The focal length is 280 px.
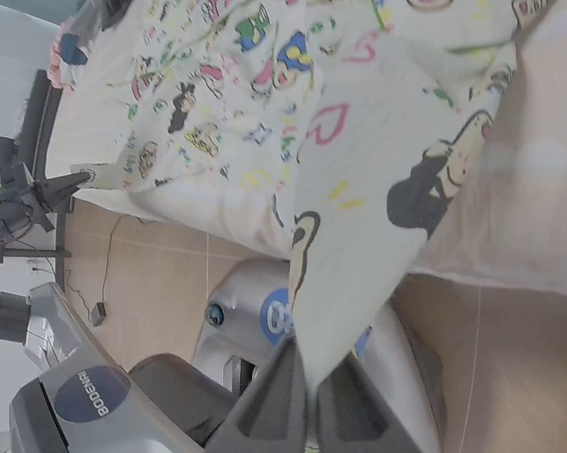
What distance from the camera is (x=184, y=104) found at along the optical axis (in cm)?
30.1

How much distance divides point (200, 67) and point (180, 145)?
0.091m

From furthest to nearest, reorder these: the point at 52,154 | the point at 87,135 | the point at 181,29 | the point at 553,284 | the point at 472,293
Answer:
the point at 52,154 > the point at 87,135 > the point at 472,293 > the point at 181,29 > the point at 553,284

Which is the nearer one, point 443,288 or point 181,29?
point 181,29

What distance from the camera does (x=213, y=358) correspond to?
1.789ft

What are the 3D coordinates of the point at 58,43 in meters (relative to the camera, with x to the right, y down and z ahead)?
(-0.760, -0.567, 0.662)

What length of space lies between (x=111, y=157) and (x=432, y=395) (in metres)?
0.668

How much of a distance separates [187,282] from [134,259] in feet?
1.544

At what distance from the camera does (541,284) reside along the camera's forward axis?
0.416 feet

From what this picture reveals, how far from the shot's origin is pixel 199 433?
9.55 inches

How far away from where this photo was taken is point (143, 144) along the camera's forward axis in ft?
1.194

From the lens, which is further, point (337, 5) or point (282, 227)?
point (282, 227)

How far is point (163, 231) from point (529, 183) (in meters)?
1.242

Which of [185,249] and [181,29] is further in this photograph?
[185,249]

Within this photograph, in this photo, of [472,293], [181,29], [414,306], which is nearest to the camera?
[181,29]

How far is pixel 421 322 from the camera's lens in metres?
0.523

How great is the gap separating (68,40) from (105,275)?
1.364 metres

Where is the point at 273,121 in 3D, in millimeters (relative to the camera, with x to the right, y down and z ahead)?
(-9, -84, 216)

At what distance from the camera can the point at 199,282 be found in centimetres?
100.9

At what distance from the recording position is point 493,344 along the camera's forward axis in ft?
1.436

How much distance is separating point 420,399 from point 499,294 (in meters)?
0.261

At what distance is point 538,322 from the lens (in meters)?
0.391

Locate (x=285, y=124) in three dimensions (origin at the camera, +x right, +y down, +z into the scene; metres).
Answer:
(0.001, -0.079, 0.209)
